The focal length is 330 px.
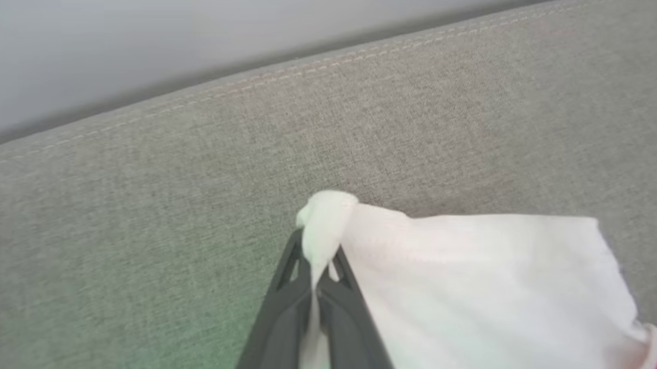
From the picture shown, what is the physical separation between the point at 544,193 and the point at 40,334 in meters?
0.201

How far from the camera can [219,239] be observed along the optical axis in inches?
4.97

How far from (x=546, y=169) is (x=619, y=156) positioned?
3.9 cm

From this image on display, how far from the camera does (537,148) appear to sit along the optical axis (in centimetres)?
14.8

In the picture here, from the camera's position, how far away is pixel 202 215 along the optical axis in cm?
12.9

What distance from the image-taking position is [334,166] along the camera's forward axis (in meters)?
0.139

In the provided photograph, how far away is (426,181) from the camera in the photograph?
140mm

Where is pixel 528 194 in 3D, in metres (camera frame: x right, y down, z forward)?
(0.084, 0.004, 0.140)

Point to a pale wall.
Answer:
[91, 17]

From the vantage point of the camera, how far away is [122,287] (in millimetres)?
117

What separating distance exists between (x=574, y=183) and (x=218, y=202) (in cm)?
15.1

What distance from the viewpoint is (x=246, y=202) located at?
132 millimetres

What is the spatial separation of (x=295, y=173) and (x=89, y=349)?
0.316ft

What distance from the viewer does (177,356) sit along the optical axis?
0.361 ft

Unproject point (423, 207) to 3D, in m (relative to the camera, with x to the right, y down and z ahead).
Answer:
(0.038, 0.009, 0.136)
